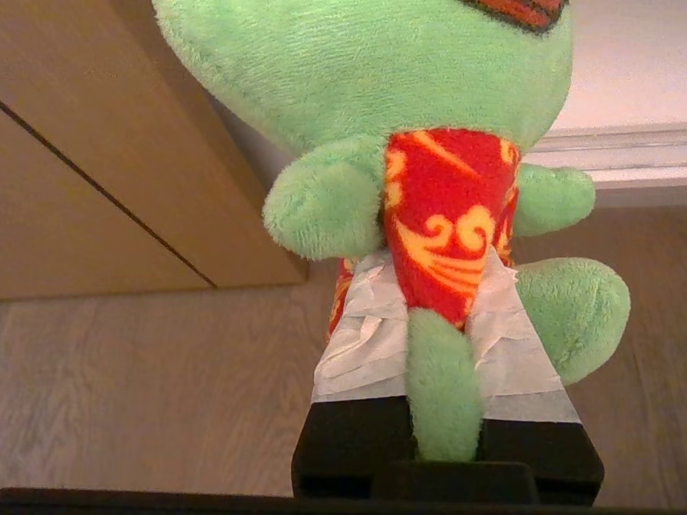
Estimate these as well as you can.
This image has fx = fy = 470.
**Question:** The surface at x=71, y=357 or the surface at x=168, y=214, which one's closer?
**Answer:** surface at x=168, y=214

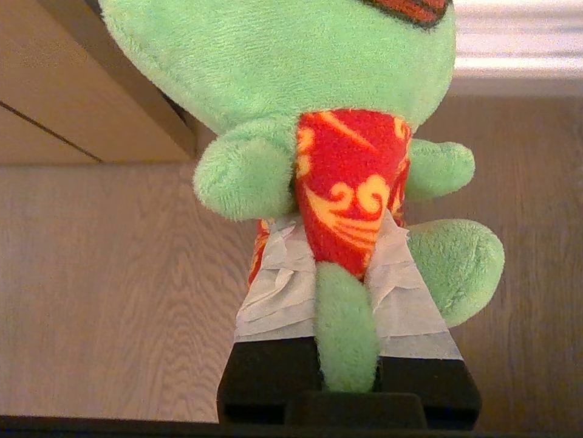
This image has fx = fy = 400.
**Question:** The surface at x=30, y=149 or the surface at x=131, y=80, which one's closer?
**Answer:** surface at x=131, y=80

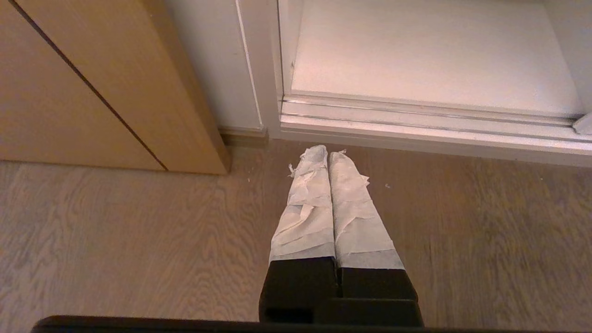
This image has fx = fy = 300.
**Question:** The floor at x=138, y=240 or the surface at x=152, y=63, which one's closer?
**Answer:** surface at x=152, y=63

